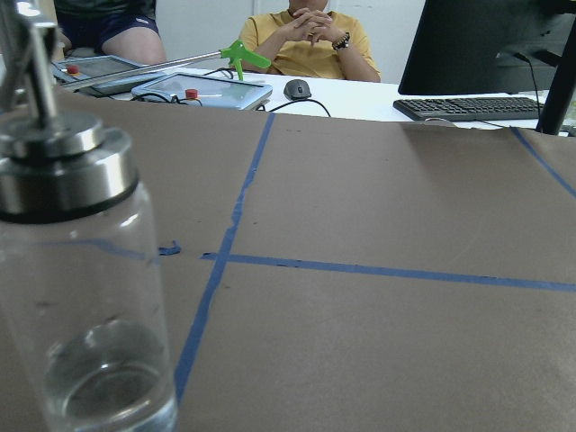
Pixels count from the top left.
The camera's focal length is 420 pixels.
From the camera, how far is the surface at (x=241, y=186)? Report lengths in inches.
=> Its depth is about 18.8 inches.
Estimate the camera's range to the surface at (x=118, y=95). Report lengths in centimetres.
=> About 104.3 centimetres from the camera.
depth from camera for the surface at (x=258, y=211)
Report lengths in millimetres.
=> The depth is 433 millimetres.
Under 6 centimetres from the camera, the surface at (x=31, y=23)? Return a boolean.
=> false
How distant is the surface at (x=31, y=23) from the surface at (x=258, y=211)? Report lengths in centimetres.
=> approx 31.3 centimetres
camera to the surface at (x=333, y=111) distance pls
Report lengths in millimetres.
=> Close to 1073 millimetres.
